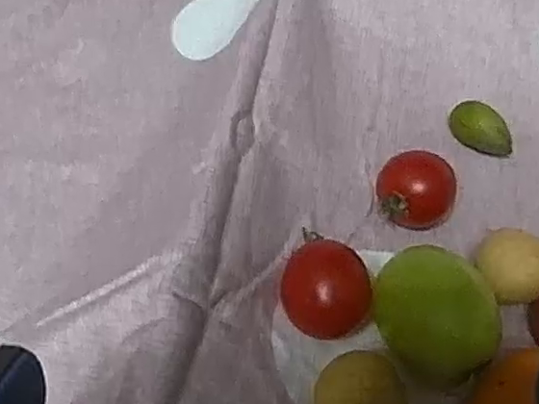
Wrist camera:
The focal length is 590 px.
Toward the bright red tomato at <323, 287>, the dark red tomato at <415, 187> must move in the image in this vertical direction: down.
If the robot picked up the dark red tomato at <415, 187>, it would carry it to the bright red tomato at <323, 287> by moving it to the left in the frame.
